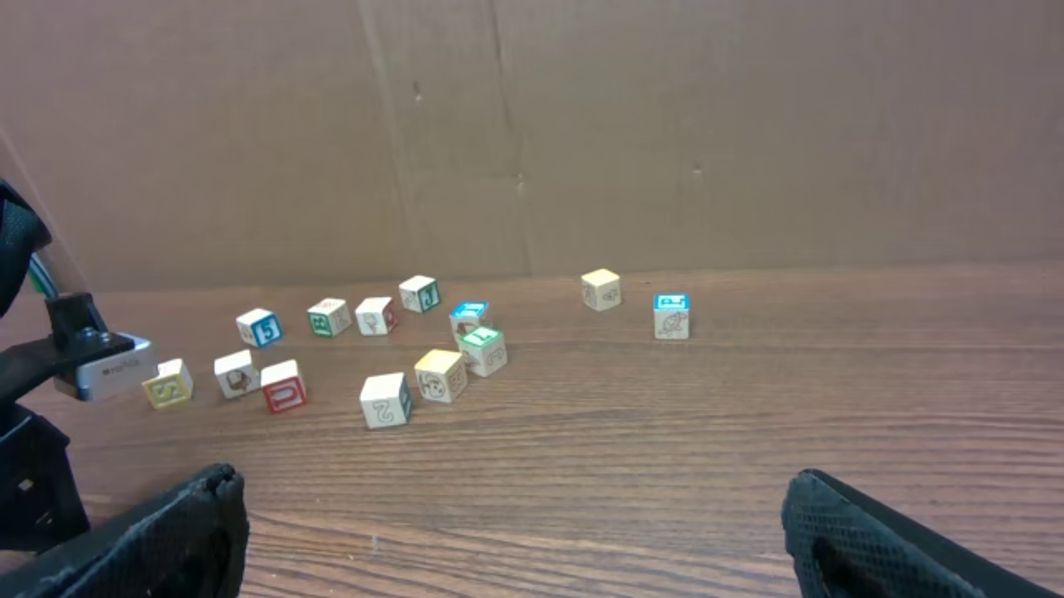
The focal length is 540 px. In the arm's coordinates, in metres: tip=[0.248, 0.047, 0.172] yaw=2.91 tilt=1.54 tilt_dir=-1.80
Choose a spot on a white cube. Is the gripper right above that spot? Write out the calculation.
White cube: at (386, 401)
Spot straight below the gripper: below the picture
Offset right in the picture ≈ -0.133 m
Offset up in the picture ≈ 0.266 m
Picture right, in the arm's axes = (cos(yaw), sin(yaw)) = (cos(2.91), sin(2.91)) = (-0.973, 0.230)
Picture up, in the arm's axes = (-sin(yaw), cos(yaw)) = (-0.230, -0.973)
Move = offset right * picture right + offset up * picture up = -0.133 * (-0.973, 0.230) + 0.266 * (-0.230, -0.973) = (0.068, -0.289) m
Target = tip + move = (0.248, 0.047) + (0.068, -0.289) = (0.316, -0.242) m
Length of the move = sqrt(0.068^2 + (-0.289)^2) = 0.297 m
Lined up (within 0.02 m)? 0.297 >= 0.02, so no
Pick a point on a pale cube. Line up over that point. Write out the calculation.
Pale cube: at (441, 366)
Spot straight below the gripper: below the picture
Offset right in the picture ≈ -0.093 m
Offset up in the picture ≈ 0.299 m
Picture right, in the arm's axes = (cos(yaw), sin(yaw)) = (cos(2.91), sin(2.91)) = (-0.973, 0.230)
Picture up, in the arm's axes = (-sin(yaw), cos(yaw)) = (-0.230, -0.973)
Move = offset right * picture right + offset up * picture up = -0.093 * (-0.973, 0.230) + 0.299 * (-0.230, -0.973) = (0.022, -0.312) m
Target = tip + move = (0.248, 0.047) + (0.022, -0.312) = (0.270, -0.265) m
Length of the move = sqrt(0.022^2 + (-0.312)^2) = 0.313 m
Already lined up (within 0.02 m)? 0.313 >= 0.02, so no
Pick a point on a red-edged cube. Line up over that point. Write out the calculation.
Red-edged cube: at (283, 381)
Spot straight below the gripper: below the picture
Offset right in the picture ≈ -0.231 m
Offset up in the picture ≈ 0.305 m
Picture right, in the arm's axes = (cos(yaw), sin(yaw)) = (cos(2.91), sin(2.91)) = (-0.973, 0.230)
Picture up, in the arm's axes = (-sin(yaw), cos(yaw)) = (-0.230, -0.973)
Move = offset right * picture right + offset up * picture up = -0.231 * (-0.973, 0.230) + 0.305 * (-0.230, -0.973) = (0.155, -0.350) m
Target = tip + move = (0.248, 0.047) + (0.155, -0.350) = (0.403, -0.303) m
Length of the move = sqrt(0.155^2 + (-0.350)^2) = 0.383 m
Already lined up (within 0.02 m)? 0.383 >= 0.02, so no
